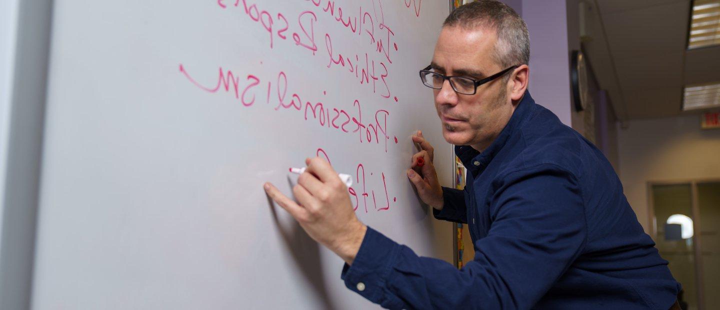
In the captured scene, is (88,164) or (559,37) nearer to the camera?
(88,164)

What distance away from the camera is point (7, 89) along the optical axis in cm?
36

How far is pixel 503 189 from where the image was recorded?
0.73 metres

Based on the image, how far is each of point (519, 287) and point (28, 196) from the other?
53 cm

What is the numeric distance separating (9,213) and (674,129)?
689 cm

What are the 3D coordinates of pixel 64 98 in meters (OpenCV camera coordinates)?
(-0.24, -0.05, 0.40)

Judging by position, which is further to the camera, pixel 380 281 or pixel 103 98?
pixel 380 281

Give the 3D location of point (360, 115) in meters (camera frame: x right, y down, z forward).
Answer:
(0.00, -0.07, 0.84)

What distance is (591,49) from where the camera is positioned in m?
3.68

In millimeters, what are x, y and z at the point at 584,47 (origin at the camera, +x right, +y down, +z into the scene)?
(1604, -765, 3514)

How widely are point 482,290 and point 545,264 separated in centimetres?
10

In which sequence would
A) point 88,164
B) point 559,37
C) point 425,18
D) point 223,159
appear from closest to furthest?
point 88,164 → point 223,159 → point 425,18 → point 559,37

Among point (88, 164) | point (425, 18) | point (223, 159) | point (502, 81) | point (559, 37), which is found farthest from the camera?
point (559, 37)

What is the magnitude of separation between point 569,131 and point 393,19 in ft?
1.30

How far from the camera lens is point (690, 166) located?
5730 millimetres

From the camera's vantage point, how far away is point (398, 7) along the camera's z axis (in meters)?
1.01

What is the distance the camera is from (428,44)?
117 centimetres

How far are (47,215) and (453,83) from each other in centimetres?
65

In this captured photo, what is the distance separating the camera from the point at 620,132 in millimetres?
6215

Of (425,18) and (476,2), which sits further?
(425,18)

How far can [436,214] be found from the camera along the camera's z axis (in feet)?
3.74

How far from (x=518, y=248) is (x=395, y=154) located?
0.39 metres

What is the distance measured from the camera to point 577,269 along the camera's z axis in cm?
78
